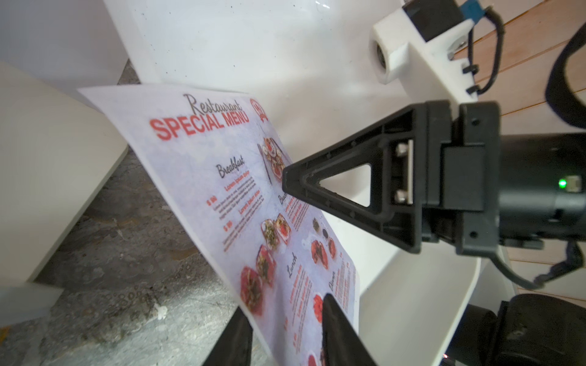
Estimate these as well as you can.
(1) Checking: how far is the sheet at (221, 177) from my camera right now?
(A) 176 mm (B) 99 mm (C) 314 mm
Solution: (B)
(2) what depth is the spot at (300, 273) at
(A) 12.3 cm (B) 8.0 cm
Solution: (A)
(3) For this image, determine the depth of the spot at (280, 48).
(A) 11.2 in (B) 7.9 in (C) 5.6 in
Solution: (B)
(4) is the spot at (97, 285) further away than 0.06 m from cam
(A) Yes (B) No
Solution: (A)
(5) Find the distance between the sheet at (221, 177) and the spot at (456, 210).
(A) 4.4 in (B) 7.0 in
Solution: (A)
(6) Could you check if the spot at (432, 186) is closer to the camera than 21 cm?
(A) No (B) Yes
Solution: (B)
